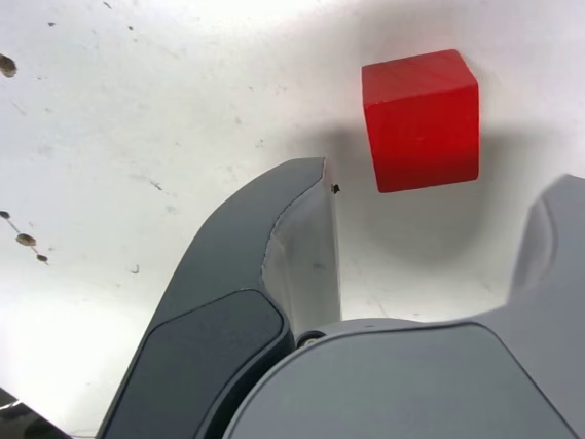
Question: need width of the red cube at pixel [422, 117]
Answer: I'd put it at 0.038 meters.

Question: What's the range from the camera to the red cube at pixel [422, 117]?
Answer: Roughly 0.140 meters.

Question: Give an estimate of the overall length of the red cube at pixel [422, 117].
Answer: close to 0.054 meters

